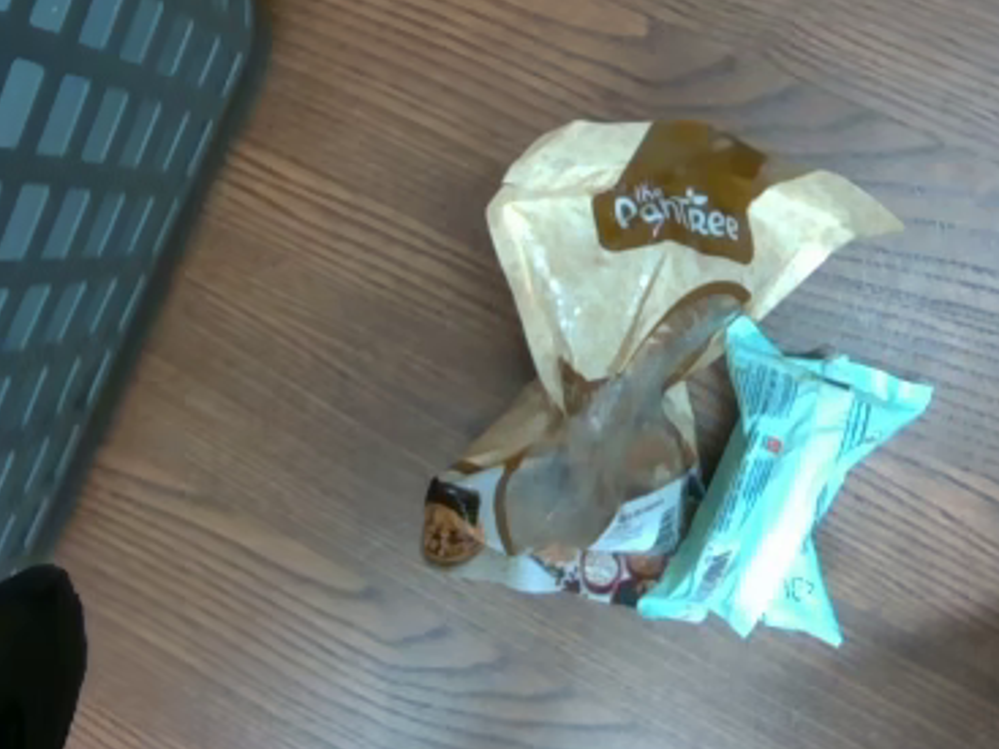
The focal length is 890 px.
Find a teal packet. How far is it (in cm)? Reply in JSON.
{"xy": [820, 404], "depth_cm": 33.4}
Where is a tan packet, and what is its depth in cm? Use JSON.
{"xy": [662, 232], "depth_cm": 31.3}
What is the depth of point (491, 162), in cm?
39.6
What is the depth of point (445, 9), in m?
0.397
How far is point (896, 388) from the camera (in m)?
0.350
